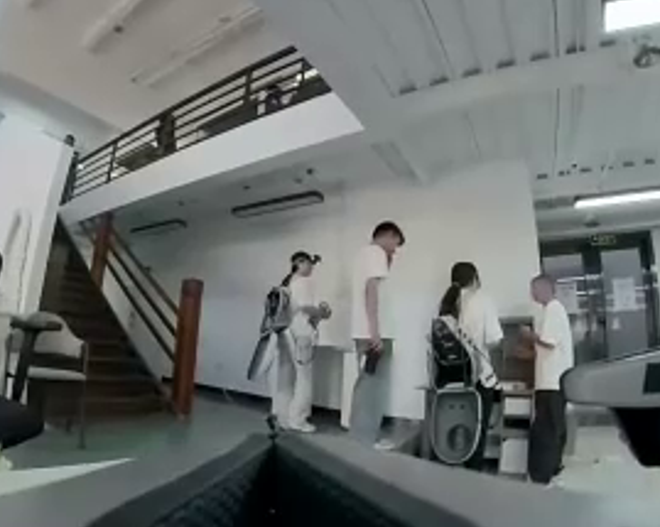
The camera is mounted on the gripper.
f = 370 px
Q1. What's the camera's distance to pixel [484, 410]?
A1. Estimated at 2139 mm.

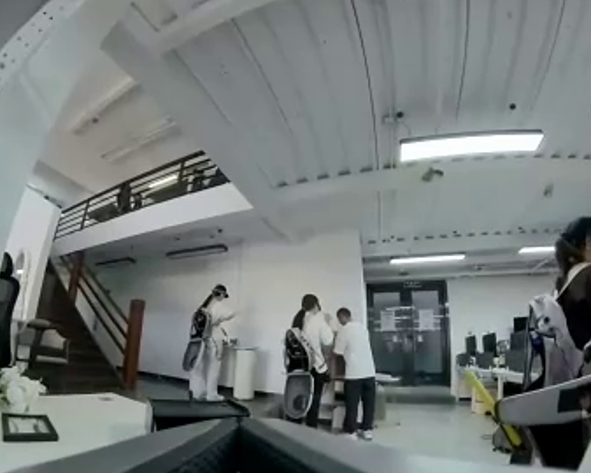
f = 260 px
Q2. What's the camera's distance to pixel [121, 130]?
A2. Estimated at 6054 mm.

